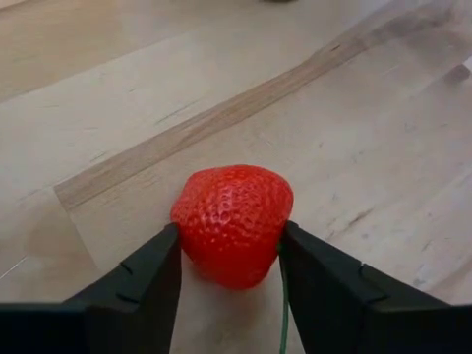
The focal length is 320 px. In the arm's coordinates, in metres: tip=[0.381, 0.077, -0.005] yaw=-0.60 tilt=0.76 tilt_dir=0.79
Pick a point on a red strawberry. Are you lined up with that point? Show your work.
Red strawberry: at (232, 225)
Going straight down, the gripper lands at: (232, 235)
Gap right in the picture: about -0.003 m
Gap up in the picture: about 0.001 m
Picture right, in the arm's axes = (cos(yaw), sin(yaw)) = (cos(-0.60), sin(-0.60)) = (0.825, -0.565)
Picture up, in the arm's axes = (-sin(yaw), cos(yaw)) = (0.565, 0.825)
Move = gap right * picture right + gap up * picture up = -0.003 * (0.825, -0.565) + 0.001 * (0.565, 0.825) = (-0.002, 0.003) m
Target = tip + move = (0.381, 0.077) + (-0.002, 0.003) = (0.379, 0.080) m
Distance to move = sqrt((-0.002)^2 + 0.003^2) = 0.004 m
Lined up (within 0.02 m)? 0.004 < 0.02, so yes
